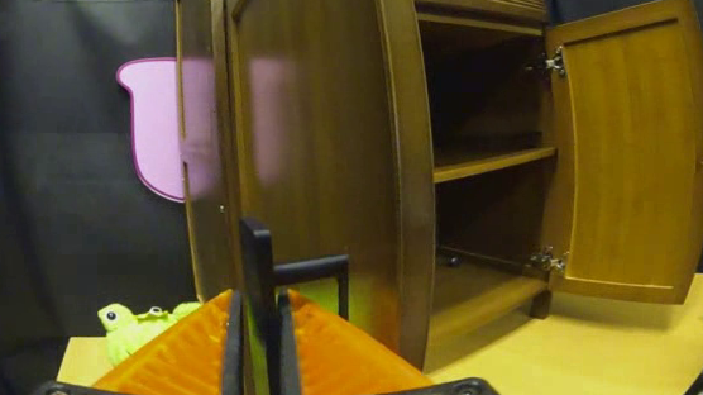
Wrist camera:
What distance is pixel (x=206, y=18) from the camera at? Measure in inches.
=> 13.0 in
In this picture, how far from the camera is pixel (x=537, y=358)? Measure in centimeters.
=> 57.5 cm
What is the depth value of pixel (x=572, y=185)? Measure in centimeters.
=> 61.4 cm
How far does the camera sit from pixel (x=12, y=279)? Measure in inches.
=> 19.1 in
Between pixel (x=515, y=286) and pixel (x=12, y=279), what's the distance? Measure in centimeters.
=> 88.8 cm
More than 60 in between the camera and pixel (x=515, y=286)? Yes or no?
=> No
